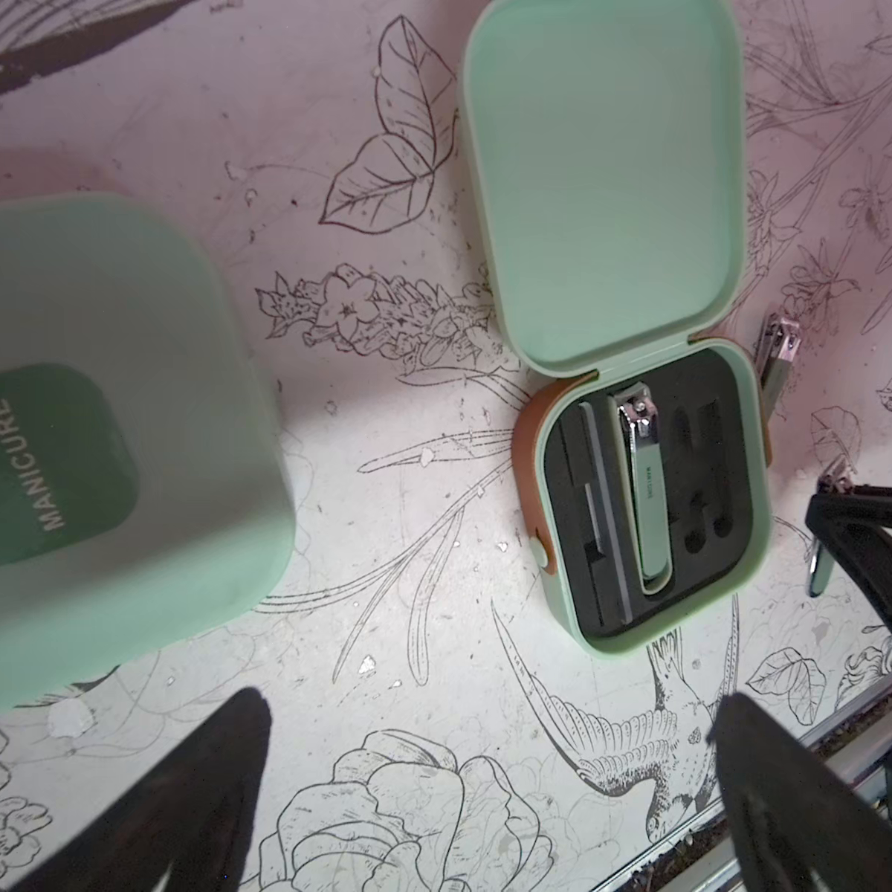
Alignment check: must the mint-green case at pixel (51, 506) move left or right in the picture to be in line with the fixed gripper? right
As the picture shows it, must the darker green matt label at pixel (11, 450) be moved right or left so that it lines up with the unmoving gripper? right
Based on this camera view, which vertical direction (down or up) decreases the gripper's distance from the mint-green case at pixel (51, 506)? up
